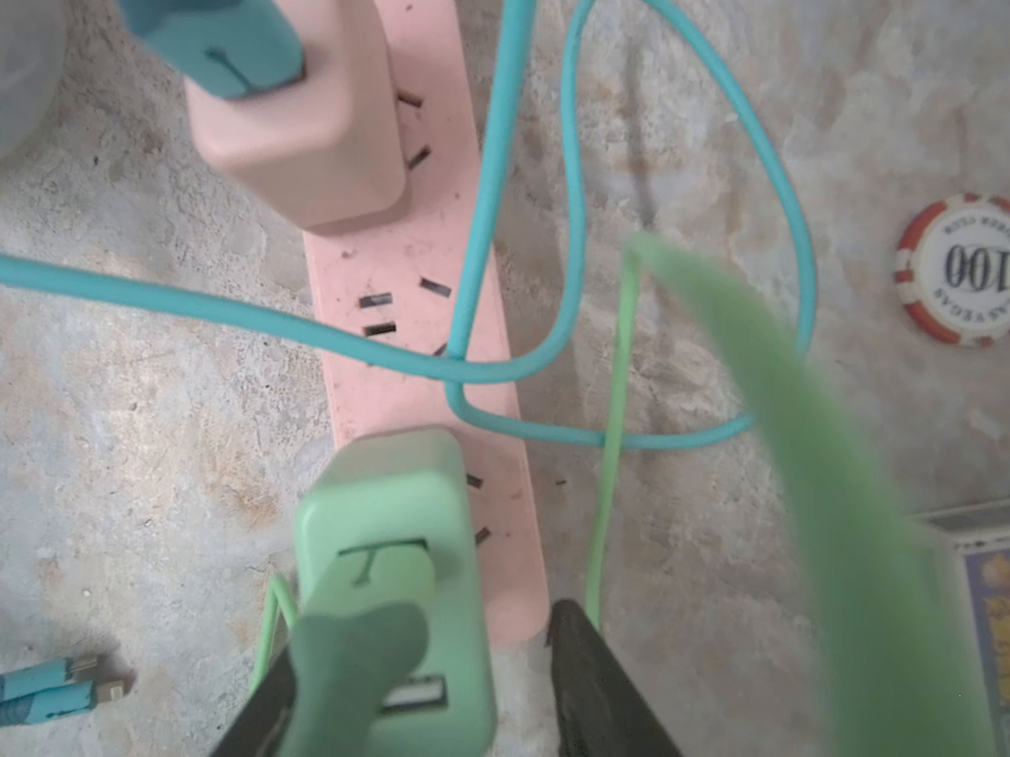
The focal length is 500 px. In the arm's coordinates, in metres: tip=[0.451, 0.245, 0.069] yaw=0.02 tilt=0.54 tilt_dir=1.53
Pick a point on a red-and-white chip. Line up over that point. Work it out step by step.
Red-and-white chip: at (972, 263)
Spot straight below the gripper: (445, 624)
Offset right in the image ≈ 0.154 m
Offset up in the image ≈ 0.075 m
Image right, in the arm's axes = (cos(yaw), sin(yaw)) = (cos(0.02), sin(0.02)) = (1.000, 0.020)
Image up, in the arm's axes = (-sin(yaw), cos(yaw)) = (-0.020, 1.000)
Move = offset right * image right + offset up * image up = 0.154 * (1.000, 0.020) + 0.075 * (-0.020, 1.000) = (0.152, 0.078) m
New position = tip + move = (0.451, 0.245) + (0.152, 0.078) = (0.603, 0.323) m
Length of the move = sqrt(0.152^2 + 0.078^2) = 0.171 m
Lined up already (within 0.02 m)? 0.171 >= 0.02, so no
